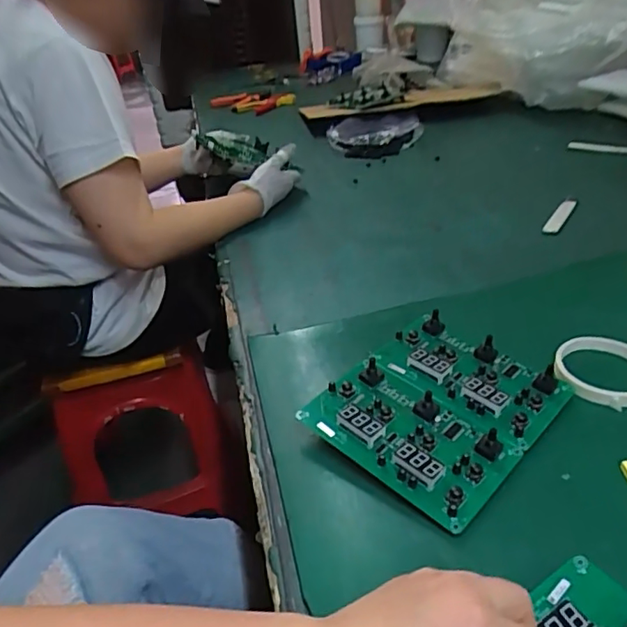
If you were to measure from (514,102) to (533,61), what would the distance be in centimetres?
14.2

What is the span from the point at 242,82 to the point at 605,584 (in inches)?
90.20

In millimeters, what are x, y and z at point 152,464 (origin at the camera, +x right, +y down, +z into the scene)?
(-390, 367, 1356)

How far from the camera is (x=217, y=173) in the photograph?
1.18 metres

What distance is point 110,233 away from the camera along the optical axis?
0.80 m

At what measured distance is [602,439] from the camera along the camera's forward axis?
0.48 m

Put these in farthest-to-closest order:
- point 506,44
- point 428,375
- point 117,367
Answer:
1. point 506,44
2. point 117,367
3. point 428,375

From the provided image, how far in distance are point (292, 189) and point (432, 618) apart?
0.87 m

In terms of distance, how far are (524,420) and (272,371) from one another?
257mm

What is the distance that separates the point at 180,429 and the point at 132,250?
0.67 m

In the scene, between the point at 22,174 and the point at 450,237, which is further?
the point at 450,237

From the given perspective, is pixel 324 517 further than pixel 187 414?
No

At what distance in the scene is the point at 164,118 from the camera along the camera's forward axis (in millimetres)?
2719

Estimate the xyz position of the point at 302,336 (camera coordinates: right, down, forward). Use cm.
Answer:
(-1.3, 2.6, 64.6)

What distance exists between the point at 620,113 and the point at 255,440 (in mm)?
1307

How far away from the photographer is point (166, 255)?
2.700ft

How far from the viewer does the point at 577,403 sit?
20.20 inches

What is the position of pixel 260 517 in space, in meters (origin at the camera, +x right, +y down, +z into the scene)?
(-0.042, 0.164, 0.449)

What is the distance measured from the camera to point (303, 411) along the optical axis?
49.6cm

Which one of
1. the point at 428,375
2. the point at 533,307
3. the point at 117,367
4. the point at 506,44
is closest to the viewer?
the point at 428,375

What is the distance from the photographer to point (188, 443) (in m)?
1.36

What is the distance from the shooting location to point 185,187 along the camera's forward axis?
3.967ft

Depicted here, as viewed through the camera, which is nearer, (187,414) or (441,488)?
(441,488)
